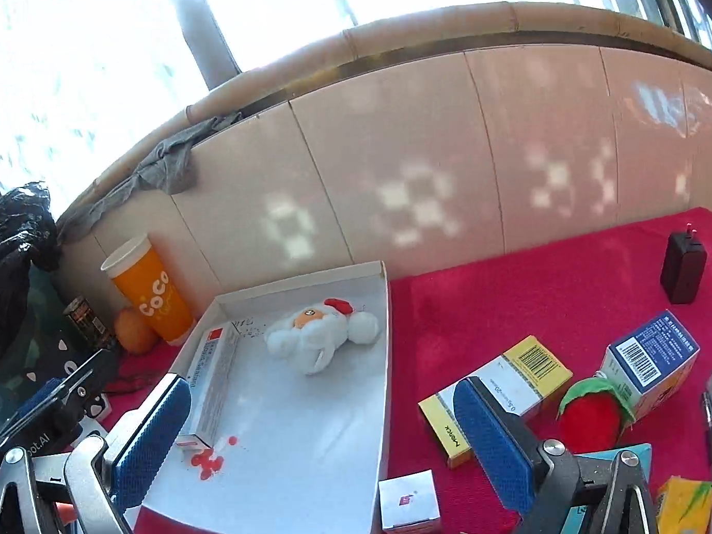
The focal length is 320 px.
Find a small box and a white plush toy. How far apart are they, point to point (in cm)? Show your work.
Small box: pixel (409, 509), depth ~ 14.1 cm
White plush toy: pixel (309, 336), depth ~ 28.3 cm
Gap in the image plane ~ 10.0 cm
Depth gap = 28.3 - 14.1 = 14.2 cm
Total distance = sqrt(gap in the image plane**2 + depth gap**2) = sqrt(10.0**2 + 14.2**2) = 17.4 cm
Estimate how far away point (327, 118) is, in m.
0.30
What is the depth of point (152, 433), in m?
0.08
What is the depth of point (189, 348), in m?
0.38
